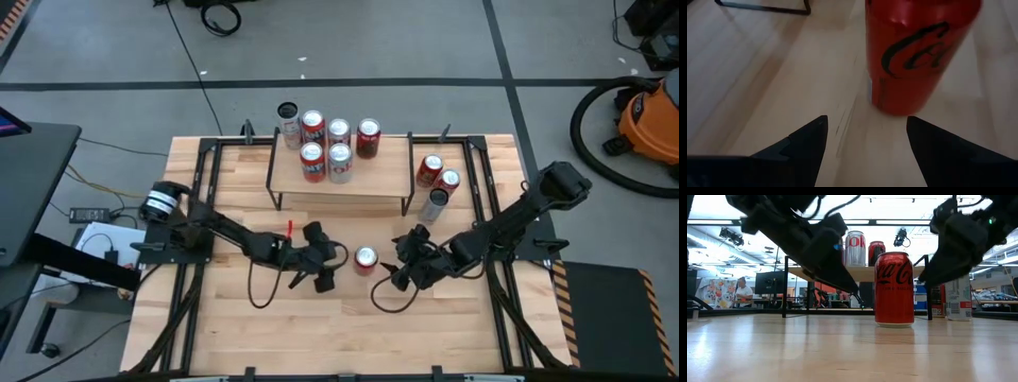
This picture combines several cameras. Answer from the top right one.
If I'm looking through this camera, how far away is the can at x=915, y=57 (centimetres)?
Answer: Roughly 10.0 cm from the viewpoint.
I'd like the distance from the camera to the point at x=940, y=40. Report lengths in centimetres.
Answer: Close to 9.1 cm.
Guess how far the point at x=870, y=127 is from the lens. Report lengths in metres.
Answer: 0.169 m.
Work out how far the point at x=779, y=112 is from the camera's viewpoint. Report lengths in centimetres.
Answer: I'd say 18.7 cm.
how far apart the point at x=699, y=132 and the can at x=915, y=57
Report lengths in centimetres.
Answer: Around 23.2 cm.
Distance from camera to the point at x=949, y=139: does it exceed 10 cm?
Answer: Nope.
